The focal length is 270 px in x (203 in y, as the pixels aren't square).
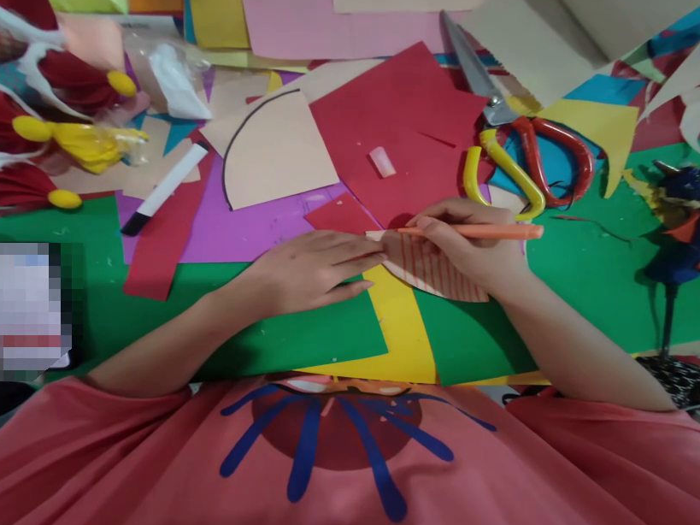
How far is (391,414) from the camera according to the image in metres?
0.205

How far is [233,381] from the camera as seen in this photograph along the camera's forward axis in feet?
0.852

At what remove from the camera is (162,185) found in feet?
0.773

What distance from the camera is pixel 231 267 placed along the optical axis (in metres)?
0.253

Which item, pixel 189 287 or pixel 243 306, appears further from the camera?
pixel 189 287

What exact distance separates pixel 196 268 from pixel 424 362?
0.864ft

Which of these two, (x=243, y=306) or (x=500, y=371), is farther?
(x=500, y=371)

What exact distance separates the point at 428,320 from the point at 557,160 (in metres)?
0.224

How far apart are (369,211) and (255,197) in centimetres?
10.5

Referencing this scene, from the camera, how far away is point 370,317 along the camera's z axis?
0.863 ft

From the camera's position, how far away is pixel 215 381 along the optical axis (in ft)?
0.873

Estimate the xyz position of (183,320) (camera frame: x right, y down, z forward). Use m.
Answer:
(-0.137, 0.063, 0.212)

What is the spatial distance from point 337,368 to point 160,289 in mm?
203

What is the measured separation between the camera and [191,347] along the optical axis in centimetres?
21.1

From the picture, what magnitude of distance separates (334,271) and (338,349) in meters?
0.120

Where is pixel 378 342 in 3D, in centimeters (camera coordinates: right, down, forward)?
(2.8, 10.7, 26.7)

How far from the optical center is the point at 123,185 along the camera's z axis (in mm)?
241

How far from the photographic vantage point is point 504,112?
250 mm

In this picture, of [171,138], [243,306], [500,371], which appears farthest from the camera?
[500,371]

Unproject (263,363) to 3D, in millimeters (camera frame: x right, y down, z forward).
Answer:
(-90, 137, 266)

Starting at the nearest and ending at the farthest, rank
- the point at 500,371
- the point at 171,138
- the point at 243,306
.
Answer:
the point at 243,306, the point at 171,138, the point at 500,371

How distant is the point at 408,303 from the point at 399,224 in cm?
10.1
